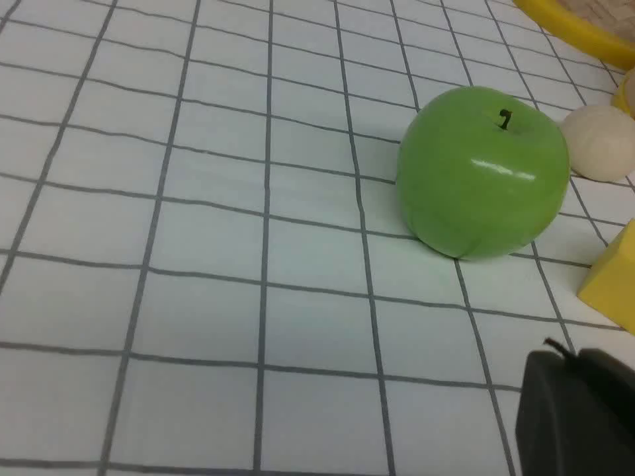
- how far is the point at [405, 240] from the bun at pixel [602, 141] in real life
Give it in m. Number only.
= 0.163
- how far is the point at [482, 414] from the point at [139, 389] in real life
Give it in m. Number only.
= 0.129
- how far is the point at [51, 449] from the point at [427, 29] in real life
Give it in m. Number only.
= 0.391
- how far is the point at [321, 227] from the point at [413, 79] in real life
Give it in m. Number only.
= 0.171
